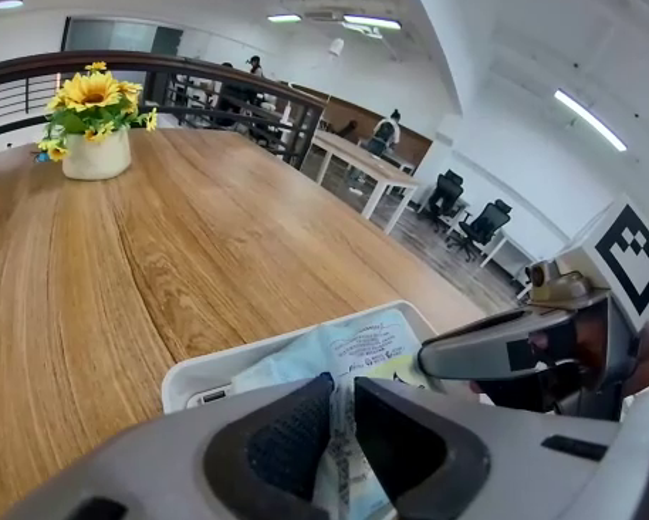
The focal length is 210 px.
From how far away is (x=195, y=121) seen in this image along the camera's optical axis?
2.860m

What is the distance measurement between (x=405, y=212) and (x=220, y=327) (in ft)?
13.207

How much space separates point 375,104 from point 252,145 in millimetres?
4702

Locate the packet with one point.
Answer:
[341,345]

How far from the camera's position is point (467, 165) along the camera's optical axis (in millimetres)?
3441

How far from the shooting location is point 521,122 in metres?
2.577

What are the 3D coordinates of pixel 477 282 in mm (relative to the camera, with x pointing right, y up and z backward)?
(2249, -302, -2697)

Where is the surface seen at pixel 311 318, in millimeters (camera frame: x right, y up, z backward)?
(-14, -64, -227)

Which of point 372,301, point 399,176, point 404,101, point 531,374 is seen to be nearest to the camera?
point 531,374

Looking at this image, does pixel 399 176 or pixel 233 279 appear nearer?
pixel 233 279

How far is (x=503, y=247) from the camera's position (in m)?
3.385

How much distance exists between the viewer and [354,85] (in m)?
4.109

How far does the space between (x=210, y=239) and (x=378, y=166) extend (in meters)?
1.498

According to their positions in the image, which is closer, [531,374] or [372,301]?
[531,374]

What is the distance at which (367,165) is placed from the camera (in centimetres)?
144.2

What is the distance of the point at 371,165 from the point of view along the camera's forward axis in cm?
143.1

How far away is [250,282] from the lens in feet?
0.772

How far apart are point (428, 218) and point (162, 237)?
4.442m
